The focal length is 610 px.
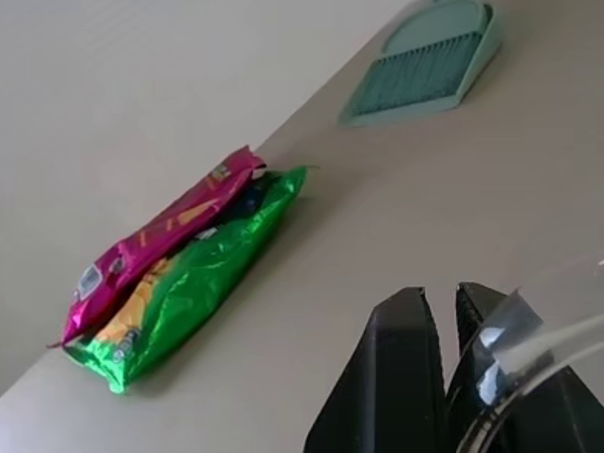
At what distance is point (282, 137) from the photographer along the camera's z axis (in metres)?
0.63

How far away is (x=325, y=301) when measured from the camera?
0.34 m

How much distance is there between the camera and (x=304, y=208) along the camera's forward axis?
1.509 feet

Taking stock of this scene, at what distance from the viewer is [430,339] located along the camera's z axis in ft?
0.24

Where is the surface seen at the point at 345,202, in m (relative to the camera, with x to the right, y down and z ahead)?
(0.031, -0.016, 0.427)

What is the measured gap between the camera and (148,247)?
45.7 cm

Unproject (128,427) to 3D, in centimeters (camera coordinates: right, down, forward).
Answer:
(-9.8, 11.5, 35.7)

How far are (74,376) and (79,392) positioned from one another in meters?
0.03

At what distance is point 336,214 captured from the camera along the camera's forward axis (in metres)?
0.42

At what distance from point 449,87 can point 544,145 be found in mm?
143

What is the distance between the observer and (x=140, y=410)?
365 mm

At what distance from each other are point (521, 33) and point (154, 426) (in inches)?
15.83

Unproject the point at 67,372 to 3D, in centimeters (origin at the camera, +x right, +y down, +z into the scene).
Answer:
(-17.2, 10.8, 46.9)

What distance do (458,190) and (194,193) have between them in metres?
0.27

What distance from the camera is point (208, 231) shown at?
17.51 inches

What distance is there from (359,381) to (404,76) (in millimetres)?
474

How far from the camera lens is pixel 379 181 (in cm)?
42.2

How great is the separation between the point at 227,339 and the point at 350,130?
238 millimetres
